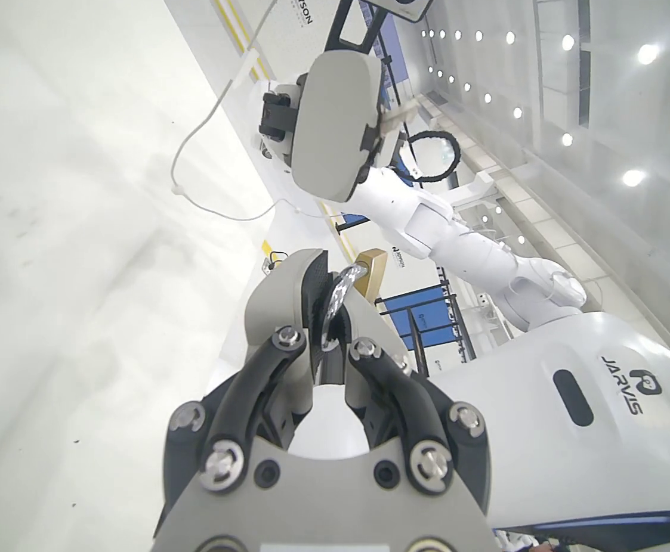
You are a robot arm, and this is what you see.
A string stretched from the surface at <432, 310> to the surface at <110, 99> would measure 3239 mm.
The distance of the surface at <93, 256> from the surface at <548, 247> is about 6217 mm.
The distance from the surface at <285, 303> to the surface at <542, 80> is 6329 mm.
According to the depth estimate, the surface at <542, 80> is 4414 mm from the camera.
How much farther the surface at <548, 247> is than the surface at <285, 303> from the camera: 4870 mm.
